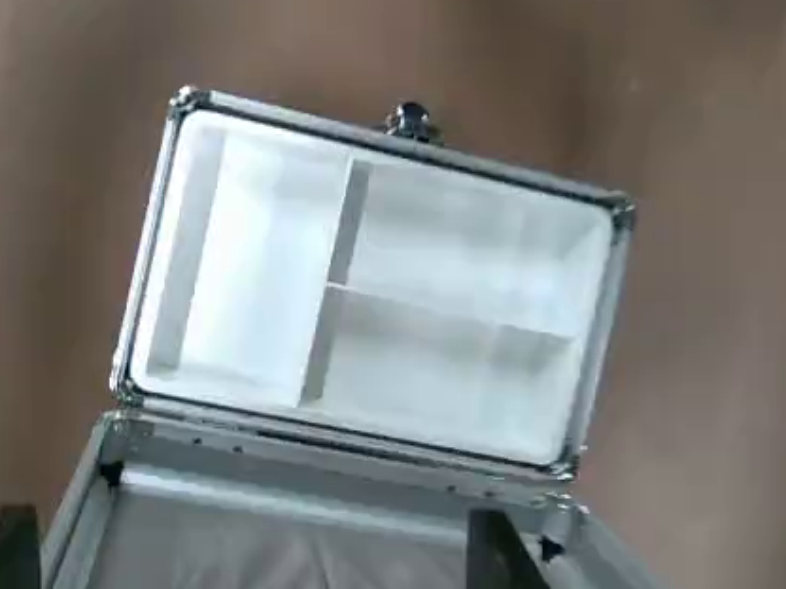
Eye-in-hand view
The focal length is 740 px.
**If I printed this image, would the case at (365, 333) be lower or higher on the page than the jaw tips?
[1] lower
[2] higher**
[2] higher

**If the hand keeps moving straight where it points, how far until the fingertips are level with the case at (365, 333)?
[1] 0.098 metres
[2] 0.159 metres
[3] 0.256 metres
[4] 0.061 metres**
[3] 0.256 metres

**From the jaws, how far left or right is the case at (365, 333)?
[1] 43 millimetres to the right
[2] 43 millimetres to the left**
[1] 43 millimetres to the right

